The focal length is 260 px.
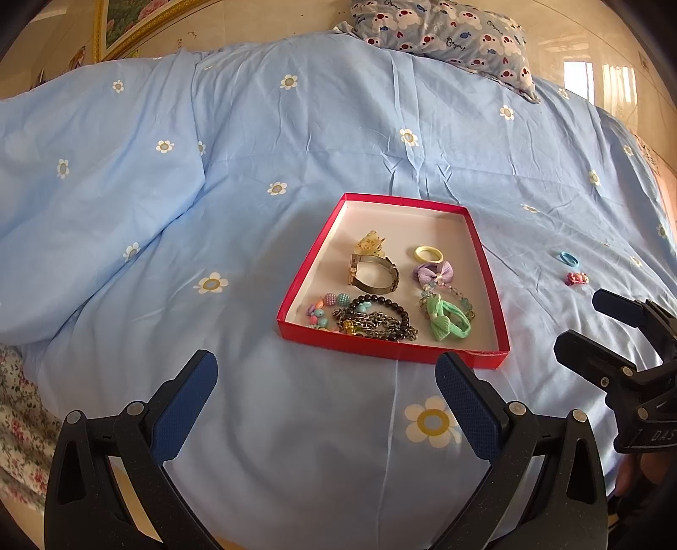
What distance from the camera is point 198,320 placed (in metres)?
0.288

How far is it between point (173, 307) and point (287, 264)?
0.171 metres

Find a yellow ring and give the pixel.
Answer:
(427,253)

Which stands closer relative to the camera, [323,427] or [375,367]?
[323,427]

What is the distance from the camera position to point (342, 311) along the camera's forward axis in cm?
25.4

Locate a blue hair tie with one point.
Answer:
(568,258)

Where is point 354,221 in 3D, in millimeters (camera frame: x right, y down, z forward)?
(45, -89, 402)

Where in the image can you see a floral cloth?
[16, 423]

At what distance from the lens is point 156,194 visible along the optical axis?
48.5 cm

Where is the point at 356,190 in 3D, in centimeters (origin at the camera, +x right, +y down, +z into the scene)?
(6.4, -19.0, 53.8)

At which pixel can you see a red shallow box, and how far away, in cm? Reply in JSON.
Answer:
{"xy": [338, 248], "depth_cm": 34.9}

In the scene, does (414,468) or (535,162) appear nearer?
(414,468)

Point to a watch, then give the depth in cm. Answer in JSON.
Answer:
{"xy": [375, 275], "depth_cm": 30.2}

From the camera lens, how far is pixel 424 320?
0.802 feet

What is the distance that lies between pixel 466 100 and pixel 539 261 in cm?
45.5

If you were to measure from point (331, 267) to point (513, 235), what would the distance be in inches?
13.11

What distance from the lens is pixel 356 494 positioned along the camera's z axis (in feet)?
0.445

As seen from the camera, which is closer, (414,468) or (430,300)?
(414,468)

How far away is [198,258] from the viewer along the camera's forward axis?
15.58 inches

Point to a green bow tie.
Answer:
(448, 323)

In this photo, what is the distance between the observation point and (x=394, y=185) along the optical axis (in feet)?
1.715

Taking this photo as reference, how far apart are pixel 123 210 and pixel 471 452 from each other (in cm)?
64.7

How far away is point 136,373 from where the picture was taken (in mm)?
223
